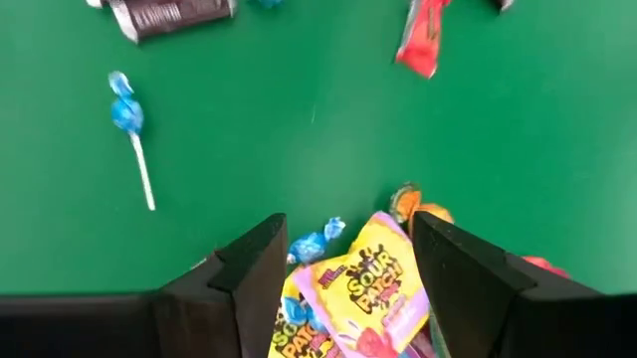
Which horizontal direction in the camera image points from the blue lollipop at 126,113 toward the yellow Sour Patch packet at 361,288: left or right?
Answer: Right.
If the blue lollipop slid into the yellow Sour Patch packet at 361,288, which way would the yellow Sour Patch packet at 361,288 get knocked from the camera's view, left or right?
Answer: Right.
